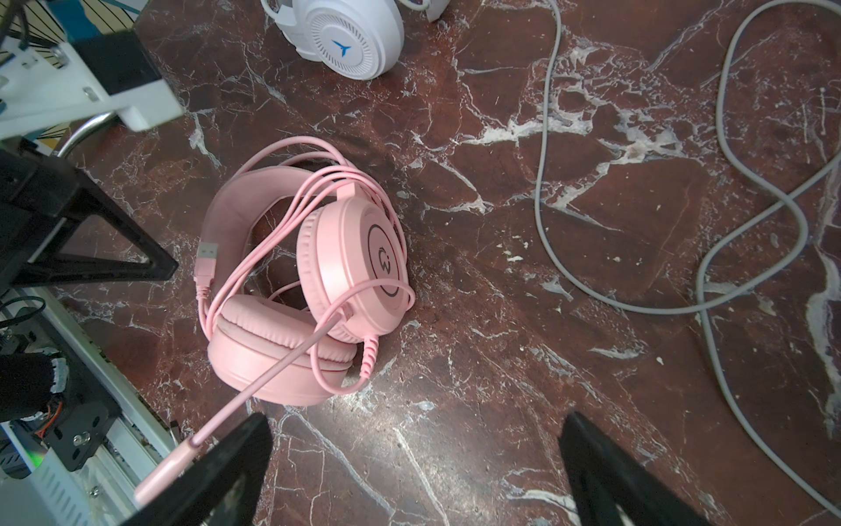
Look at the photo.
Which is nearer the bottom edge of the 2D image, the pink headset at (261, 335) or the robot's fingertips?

The robot's fingertips

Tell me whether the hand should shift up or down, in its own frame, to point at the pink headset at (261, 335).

Down

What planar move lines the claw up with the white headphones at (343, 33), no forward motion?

0.057 m left and 0.134 m up

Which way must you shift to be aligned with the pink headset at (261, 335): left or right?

Left

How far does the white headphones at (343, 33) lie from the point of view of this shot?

0.257 m

